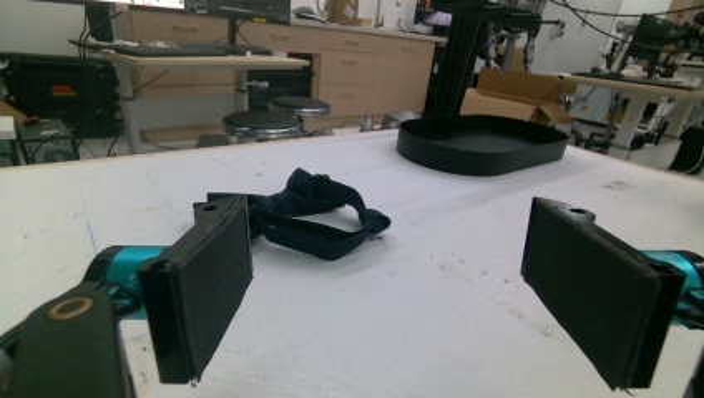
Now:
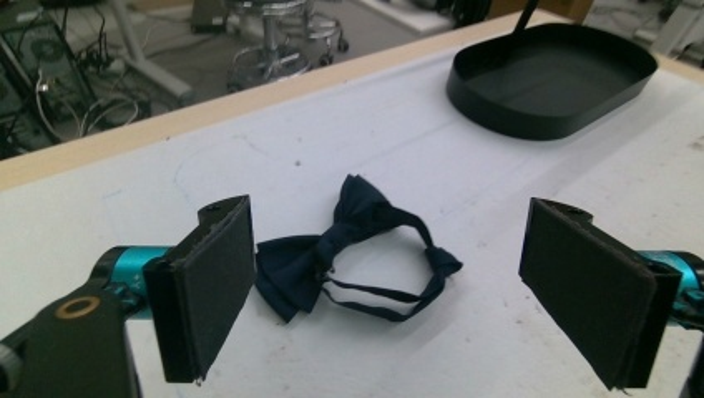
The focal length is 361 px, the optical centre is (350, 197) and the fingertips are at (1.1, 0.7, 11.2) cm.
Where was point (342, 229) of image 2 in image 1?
[286, 194]
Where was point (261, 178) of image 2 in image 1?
[226, 180]
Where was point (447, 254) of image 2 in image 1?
[376, 212]
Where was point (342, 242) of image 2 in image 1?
[284, 204]
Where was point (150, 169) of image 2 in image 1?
[128, 170]
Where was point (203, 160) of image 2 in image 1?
[177, 168]
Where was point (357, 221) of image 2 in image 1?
[300, 191]
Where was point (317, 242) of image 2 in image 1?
[262, 199]
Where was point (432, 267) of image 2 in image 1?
[362, 223]
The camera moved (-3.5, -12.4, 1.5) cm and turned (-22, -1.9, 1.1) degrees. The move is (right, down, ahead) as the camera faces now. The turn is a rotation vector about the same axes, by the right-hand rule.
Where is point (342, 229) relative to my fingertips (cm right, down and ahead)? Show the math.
Same point in image 1: (286, 194)
Lens distortion: small
Without the rotation = (286, 194) rotated by (22, 1.9, -1.1) degrees = (292, 49)
Parallax in y = 49 - 229 = -180 px
Pixels from centre = 49 - 197 = -148 px
Depth = (focal length * move down - pixels from centre * move ahead) / parallax = (361 * (-12.4) - (-148) * 1.5) / (-180) = (-4476.4 - (-222)) / (-180) = -4254.4 / (-180) = 23.6 cm
Right of the camera = (x - centre x) * depth / focal length = (342 - 350) * 23.6 / 361 = -0.5 cm
Down from the camera = (y - centre y) * depth / focal length = (229 - 197) * 23.6 / 361 = 2.1 cm
Offset = (right, down, depth) - fingertips = (-0.5, 2.1, 23.6) - (1.1, 0.7, 11.2) = (-1.6, 1.4, 12.4) cm
Between the fingers? no
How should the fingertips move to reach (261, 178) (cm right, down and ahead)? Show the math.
Same point in image 1: (226, 180)
Lens distortion: small
Without the rotation = (226, 180) rotated by (22, 1.9, -1.1) degrees = (226, 35)
Parallax in y = 35 - 178 = -143 px
Pixels from centre = 35 - 197 = -162 px
Depth = (focal length * move down - pixels from centre * move ahead) / parallax = (361 * (-12.4) - (-162) * 1.5) / (-143) = (-4476.4 - (-243)) / (-143) = -4233.4 / (-143) = 29.6 cm
Right of the camera = (x - centre x) * depth / focal length = (261 - 350) * 29.6 / 361 = -7.3 cm
Down from the camera = (y - centre y) * depth / focal length = (178 - 197) * 29.6 / 361 = -1.6 cm
Offset = (right, down, depth) - fingertips = (-7.3, -1.6, 29.6) - (1.1, 0.7, 11.2) = (-8.4, -2.3, 18.4) cm
Between the fingers? no
